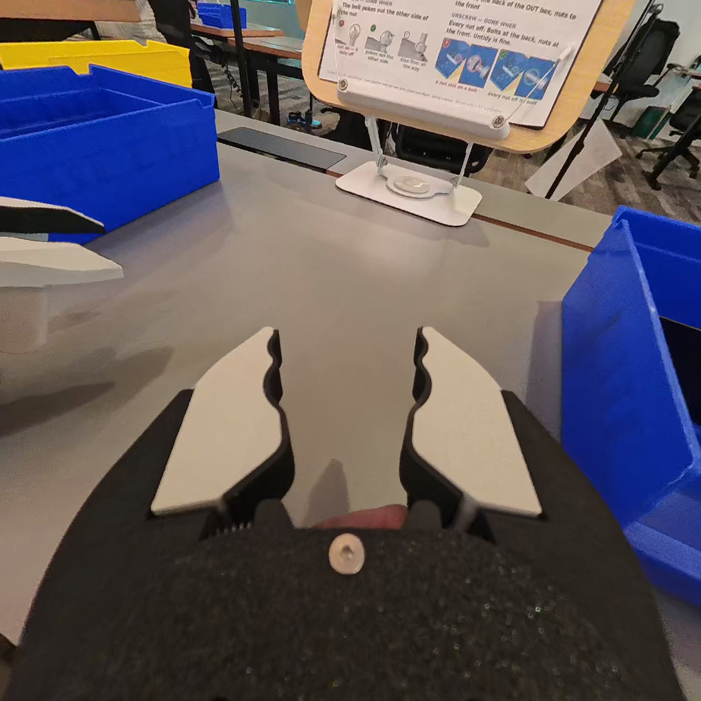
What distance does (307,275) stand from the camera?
0.326 meters

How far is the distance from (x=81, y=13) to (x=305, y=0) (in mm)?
2059

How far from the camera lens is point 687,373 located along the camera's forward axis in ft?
0.709

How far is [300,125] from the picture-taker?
281.4 centimetres

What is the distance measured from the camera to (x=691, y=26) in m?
3.790

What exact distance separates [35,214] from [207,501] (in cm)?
24.1

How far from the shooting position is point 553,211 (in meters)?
0.515

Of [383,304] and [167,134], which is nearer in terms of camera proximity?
[383,304]

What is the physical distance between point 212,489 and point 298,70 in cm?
287.4

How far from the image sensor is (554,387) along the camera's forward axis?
260 mm

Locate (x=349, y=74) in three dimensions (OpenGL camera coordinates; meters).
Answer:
(-0.002, 0.345, -0.368)

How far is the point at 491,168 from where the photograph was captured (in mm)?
2905

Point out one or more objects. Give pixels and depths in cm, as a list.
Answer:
- yellow bin [106,57]: 47.3 cm
- white stand [411,193]: 48.2 cm
- printed instruction sheet [444,49]: 33.4 cm

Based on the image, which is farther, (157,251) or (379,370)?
(157,251)

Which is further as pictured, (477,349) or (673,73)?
(673,73)

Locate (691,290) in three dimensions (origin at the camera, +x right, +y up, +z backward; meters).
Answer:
(0.339, 0.060, -0.292)

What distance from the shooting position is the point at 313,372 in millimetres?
243

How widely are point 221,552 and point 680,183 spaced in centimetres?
513.5
